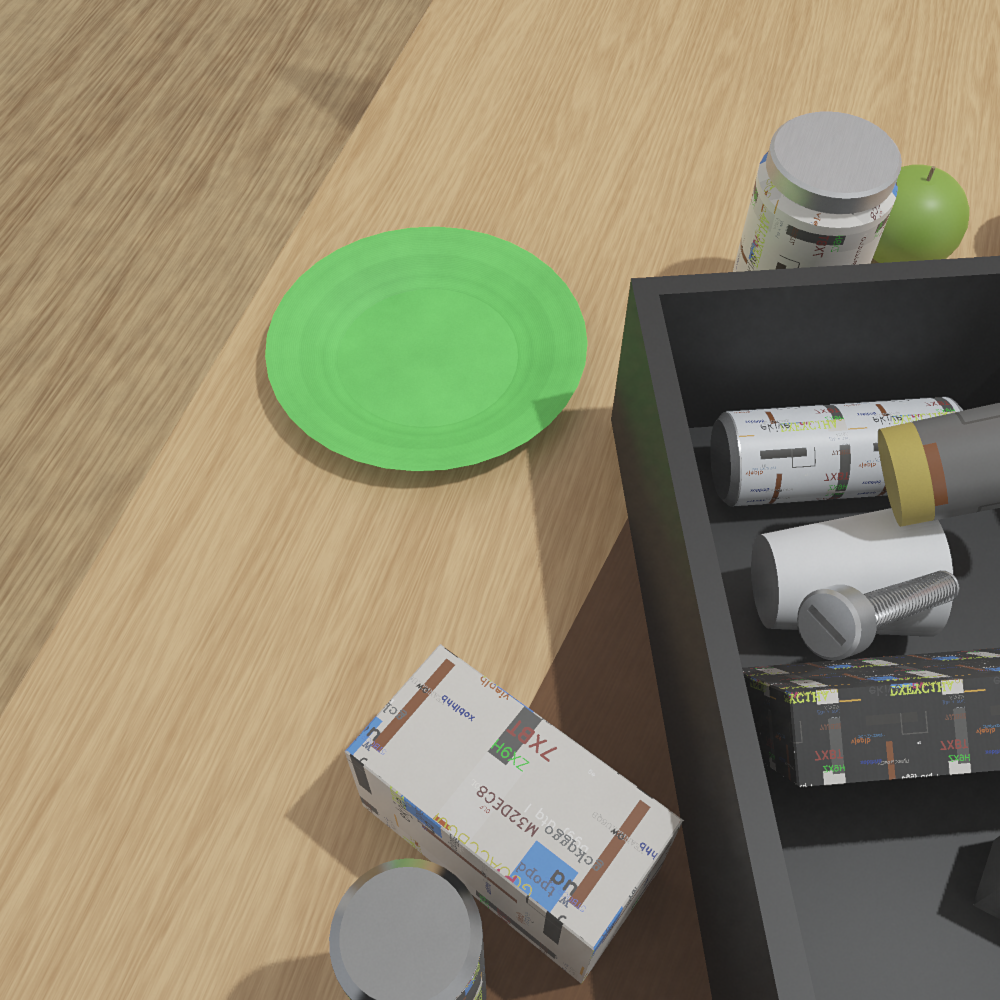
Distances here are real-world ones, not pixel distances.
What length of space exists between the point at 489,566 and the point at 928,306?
275mm

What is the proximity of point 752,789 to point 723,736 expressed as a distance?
2.4 centimetres

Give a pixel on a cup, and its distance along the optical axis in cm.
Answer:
(849, 561), 53.1 cm

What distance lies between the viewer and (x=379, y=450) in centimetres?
63.0

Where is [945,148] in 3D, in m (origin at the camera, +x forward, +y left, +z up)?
(0.798, -0.328, 0.259)

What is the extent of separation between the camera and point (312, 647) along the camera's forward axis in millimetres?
578

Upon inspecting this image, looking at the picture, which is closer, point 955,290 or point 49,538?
point 955,290

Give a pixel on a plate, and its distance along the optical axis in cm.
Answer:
[426, 348], 68.7 cm

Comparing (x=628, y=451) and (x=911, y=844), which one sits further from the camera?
(x=628, y=451)

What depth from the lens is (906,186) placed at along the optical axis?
685 mm

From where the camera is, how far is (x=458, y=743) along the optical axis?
1.536ft

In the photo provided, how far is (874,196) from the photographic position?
1.925ft

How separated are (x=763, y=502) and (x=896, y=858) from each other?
195 millimetres

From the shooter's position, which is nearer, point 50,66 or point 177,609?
point 177,609

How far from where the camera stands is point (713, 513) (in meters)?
0.620

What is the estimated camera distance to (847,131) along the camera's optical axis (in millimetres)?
610

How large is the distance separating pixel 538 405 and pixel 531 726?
0.235m

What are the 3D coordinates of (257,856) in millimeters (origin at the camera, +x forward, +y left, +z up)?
(519, 116, -170)

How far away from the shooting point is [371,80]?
2225 millimetres
